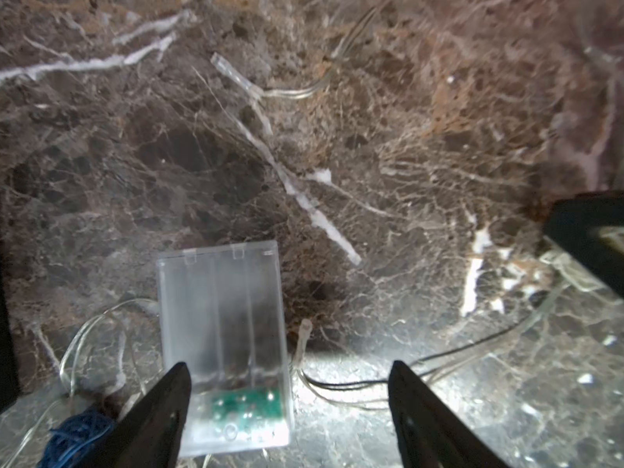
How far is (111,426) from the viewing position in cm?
11.4

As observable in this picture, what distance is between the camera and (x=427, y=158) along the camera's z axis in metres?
0.126

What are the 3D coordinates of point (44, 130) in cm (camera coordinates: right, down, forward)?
(-12.8, -4.6, 11.2)

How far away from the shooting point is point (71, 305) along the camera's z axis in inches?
4.57

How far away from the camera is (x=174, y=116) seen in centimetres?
11.7

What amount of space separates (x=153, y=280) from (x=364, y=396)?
0.369 ft

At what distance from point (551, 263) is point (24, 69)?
0.263 meters

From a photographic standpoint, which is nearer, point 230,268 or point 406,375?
point 406,375

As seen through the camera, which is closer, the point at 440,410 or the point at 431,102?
the point at 440,410

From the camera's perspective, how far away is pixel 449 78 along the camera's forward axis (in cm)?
12.6

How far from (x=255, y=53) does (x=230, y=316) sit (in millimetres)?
116

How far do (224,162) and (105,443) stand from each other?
0.099 metres

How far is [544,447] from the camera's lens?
13.6 centimetres

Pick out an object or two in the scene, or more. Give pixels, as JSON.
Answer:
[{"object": "clear battery box", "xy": [222, 324]}]

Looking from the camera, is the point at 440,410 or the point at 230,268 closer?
the point at 440,410

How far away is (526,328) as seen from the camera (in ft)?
0.438

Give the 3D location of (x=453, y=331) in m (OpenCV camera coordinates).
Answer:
(0.065, 0.042, 0.131)

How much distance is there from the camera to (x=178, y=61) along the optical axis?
0.116m
